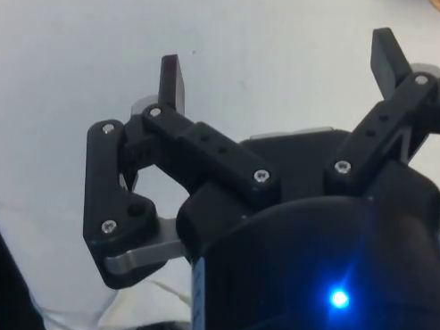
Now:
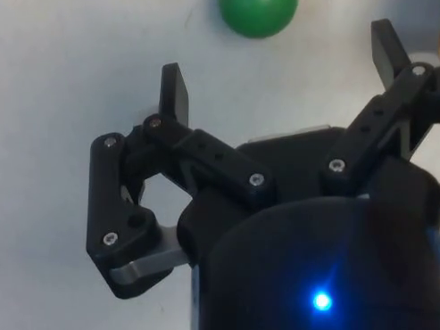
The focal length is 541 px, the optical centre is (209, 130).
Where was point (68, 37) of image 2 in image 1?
out of view
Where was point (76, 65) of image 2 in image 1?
out of view
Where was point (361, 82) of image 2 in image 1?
[368, 9]
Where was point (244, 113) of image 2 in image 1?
[272, 30]
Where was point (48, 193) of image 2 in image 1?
[110, 88]
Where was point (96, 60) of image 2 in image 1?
out of view
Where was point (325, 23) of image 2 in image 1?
out of view
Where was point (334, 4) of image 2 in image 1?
out of view
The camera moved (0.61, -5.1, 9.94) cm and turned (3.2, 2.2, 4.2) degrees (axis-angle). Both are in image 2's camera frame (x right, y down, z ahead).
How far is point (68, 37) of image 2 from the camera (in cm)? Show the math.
Same point in image 1: out of view, so can't triangulate
Depth ≈ 33.5 cm
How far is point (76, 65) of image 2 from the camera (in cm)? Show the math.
Same point in image 1: out of view, so can't triangulate
Depth ≈ 34.7 cm
